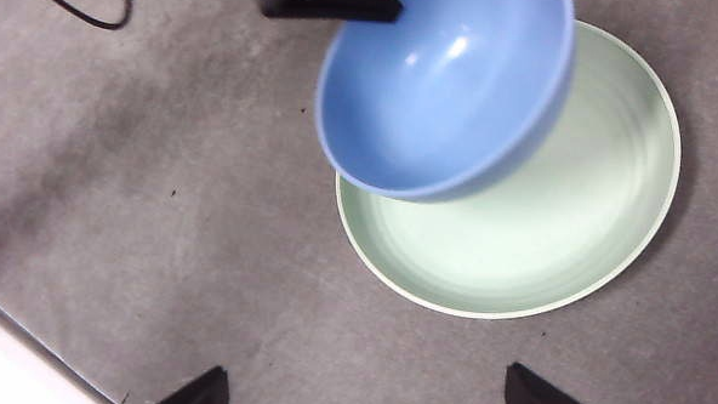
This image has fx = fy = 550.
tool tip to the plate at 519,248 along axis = 8.1 inches
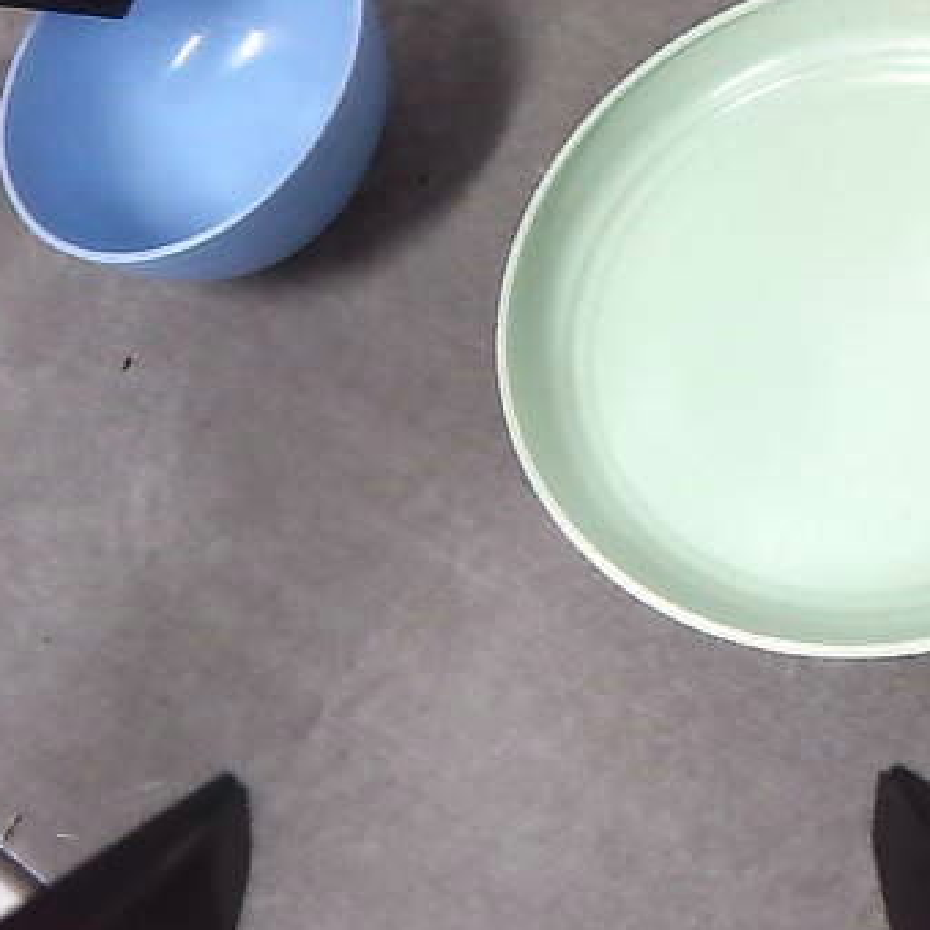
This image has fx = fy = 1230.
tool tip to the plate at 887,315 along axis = 9.4 inches
